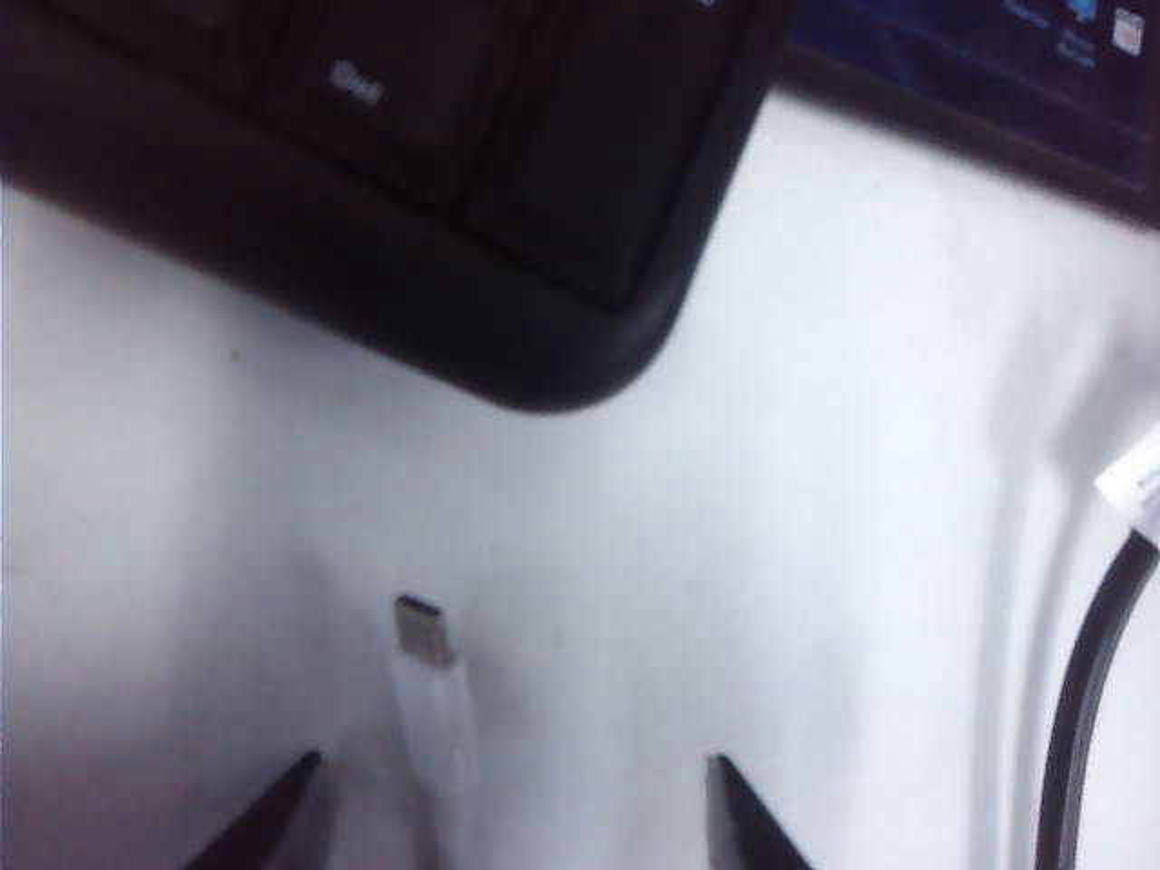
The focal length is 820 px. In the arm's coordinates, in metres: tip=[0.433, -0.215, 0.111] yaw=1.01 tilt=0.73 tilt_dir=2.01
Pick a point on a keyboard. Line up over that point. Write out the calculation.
Keyboard: at (473, 202)
Spot straight below the gripper: (462, 724)
Offset right in the picture ≈ -0.015 m
Offset up in the picture ≈ 0.057 m
Picture right, in the arm's axes = (cos(yaw), sin(yaw)) = (cos(1.01), sin(1.01)) = (0.532, 0.847)
Picture up, in the arm's axes = (-sin(yaw), cos(yaw)) = (-0.847, 0.532)
Move = offset right × picture right + offset up × picture up = -0.015 × (0.532, 0.847) + 0.057 × (-0.847, 0.532) = (-0.056, 0.018) m
Goal = tip + move = (0.433, -0.215) + (-0.056, 0.018) = (0.377, -0.197) m
Distance to move = √((-0.056)² + 0.018²) = 0.059 m
Lined up already (within 0.02 m)? 0.059 ≥ 0.02, so no
